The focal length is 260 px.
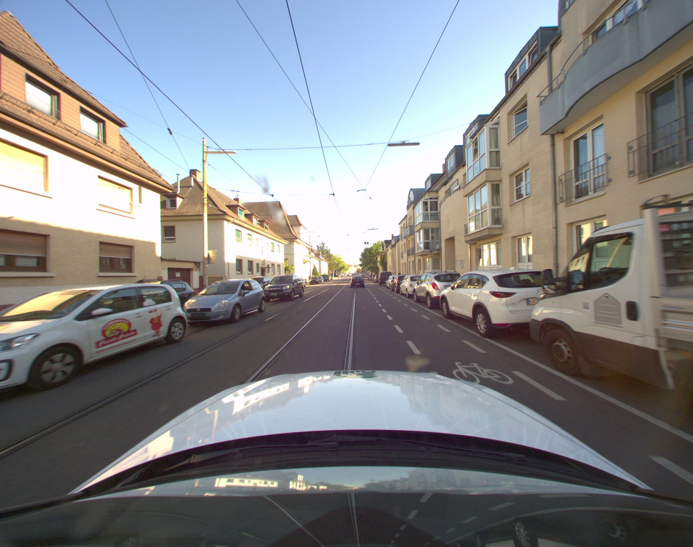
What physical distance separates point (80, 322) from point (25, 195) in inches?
361

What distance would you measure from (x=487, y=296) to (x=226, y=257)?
21.9 metres

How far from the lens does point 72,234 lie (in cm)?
1047

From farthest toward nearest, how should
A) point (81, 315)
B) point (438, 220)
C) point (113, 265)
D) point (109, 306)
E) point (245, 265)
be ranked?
point (245, 265)
point (438, 220)
point (113, 265)
point (109, 306)
point (81, 315)

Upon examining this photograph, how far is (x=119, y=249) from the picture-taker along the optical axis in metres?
12.8

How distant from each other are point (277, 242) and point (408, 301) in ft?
91.3

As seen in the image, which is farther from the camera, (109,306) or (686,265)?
(109,306)

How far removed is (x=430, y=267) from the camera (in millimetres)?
24427

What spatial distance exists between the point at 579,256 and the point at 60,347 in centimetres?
772

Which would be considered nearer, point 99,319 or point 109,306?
point 99,319

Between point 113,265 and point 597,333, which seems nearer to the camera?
point 597,333

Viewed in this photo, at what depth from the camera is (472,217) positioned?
46.1 feet

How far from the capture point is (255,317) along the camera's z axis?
9.72 meters

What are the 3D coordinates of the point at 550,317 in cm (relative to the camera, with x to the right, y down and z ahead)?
(320, 71, 416)

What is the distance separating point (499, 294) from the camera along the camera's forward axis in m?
5.67

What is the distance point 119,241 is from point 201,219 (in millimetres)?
10798

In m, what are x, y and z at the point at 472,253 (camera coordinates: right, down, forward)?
(7.73, -1.16, 16.52)

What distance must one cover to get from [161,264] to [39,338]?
13.8 metres

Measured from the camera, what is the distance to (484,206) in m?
12.8

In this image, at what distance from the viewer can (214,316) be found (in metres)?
8.17

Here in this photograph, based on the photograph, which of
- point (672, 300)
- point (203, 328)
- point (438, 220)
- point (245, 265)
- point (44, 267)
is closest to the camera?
point (672, 300)

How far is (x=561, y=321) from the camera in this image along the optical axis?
158 inches

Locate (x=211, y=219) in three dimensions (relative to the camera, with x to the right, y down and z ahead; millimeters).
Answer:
(-12205, -4535, 22676)
